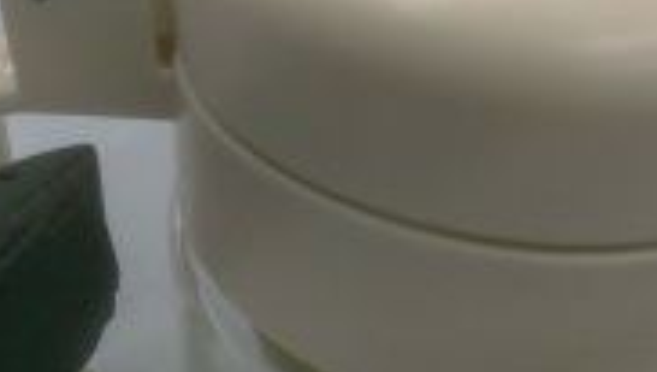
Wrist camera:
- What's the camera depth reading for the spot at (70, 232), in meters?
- About 0.086 m
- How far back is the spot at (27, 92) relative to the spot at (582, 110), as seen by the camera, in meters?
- About 0.024 m
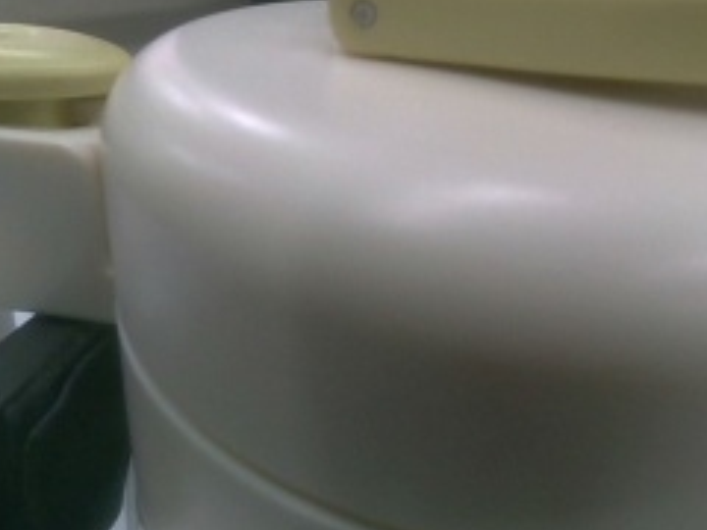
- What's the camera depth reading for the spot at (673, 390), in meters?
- About 0.039 m
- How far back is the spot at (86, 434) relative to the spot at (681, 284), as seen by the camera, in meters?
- About 0.033 m
